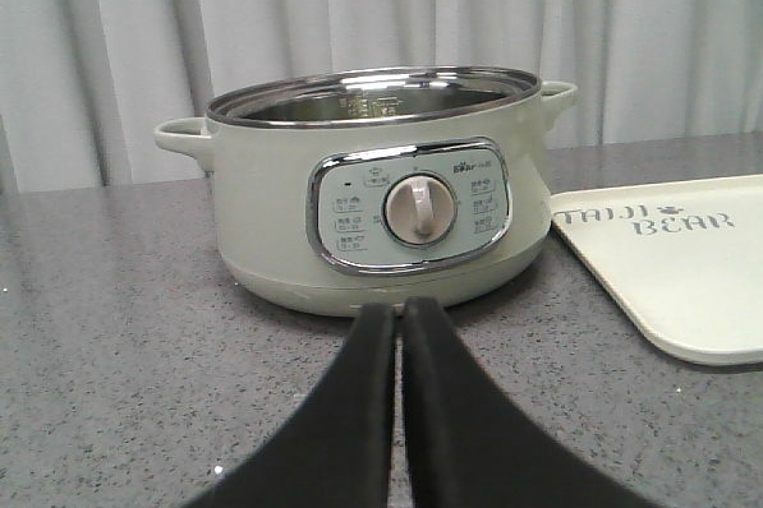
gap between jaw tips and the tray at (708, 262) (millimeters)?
roughly 388 mm
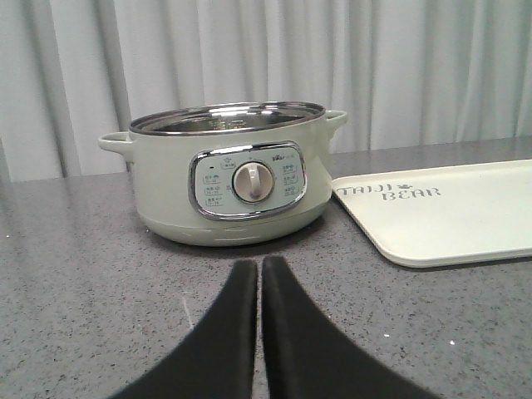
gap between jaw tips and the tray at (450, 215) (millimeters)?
roughly 428 mm
